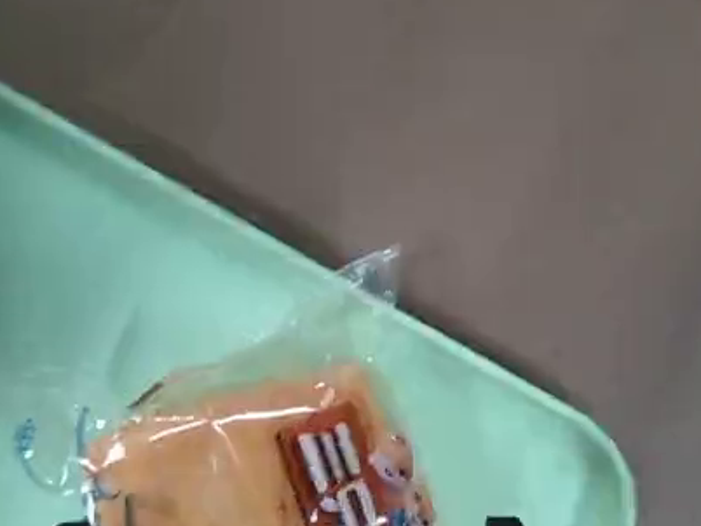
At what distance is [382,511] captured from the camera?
151mm

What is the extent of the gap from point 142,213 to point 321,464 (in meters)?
0.09

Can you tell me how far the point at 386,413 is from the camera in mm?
200

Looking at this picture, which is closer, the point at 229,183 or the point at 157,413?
the point at 157,413

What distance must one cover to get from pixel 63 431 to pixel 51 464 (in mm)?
11

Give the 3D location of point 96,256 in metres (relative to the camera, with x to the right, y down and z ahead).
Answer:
(-0.075, -0.002, 0.198)

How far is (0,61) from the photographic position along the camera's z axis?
19.8 centimetres

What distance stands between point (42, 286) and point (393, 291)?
104mm

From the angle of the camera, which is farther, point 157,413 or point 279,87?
point 279,87

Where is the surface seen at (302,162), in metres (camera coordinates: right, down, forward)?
(-0.014, -0.029, 0.201)

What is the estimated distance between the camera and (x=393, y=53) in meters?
0.20

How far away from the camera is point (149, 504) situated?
0.15 m

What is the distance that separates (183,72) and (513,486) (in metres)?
0.16

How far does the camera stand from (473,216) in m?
0.20

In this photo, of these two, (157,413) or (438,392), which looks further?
(438,392)

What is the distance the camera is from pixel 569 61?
0.20 meters

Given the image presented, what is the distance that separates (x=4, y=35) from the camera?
0.650ft

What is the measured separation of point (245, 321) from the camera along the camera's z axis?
0.20 m

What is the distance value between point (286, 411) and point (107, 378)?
0.08 meters

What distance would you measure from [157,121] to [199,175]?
0.066ft

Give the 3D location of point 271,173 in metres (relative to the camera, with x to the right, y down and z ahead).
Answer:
(-0.024, -0.026, 0.201)
